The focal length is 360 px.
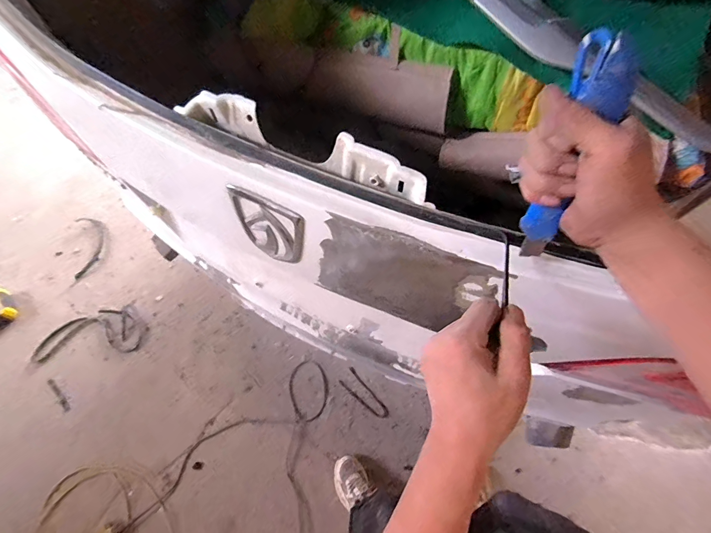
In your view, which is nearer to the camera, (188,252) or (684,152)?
(684,152)

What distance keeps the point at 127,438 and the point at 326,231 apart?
1442mm

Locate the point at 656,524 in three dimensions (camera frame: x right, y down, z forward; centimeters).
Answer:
(106.4, 91.0, 125.5)

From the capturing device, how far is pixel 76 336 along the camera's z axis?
5.068 feet

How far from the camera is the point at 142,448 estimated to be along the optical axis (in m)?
1.341

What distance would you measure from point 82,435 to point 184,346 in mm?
476

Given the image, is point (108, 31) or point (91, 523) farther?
point (91, 523)

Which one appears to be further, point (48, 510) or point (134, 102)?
point (48, 510)

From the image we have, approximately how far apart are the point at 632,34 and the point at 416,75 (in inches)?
17.14

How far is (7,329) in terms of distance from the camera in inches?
61.39

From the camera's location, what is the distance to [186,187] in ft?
2.328

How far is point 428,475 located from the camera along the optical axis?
27.4 centimetres

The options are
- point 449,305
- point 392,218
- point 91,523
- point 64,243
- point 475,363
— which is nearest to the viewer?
point 475,363

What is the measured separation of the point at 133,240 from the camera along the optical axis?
1722 mm

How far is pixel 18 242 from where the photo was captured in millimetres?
1728

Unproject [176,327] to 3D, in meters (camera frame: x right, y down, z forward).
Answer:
(-0.786, 0.266, 1.560)

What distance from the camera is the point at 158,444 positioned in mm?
1341

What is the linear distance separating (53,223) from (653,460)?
110.11 inches

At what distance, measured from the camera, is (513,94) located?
70.3cm

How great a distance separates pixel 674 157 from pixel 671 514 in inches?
53.02

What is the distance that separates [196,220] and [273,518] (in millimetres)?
1065

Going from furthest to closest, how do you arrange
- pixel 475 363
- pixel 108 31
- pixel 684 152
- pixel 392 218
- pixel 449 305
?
pixel 108 31 → pixel 684 152 → pixel 449 305 → pixel 392 218 → pixel 475 363

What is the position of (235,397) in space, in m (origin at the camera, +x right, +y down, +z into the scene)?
(-0.475, 0.518, 1.403)
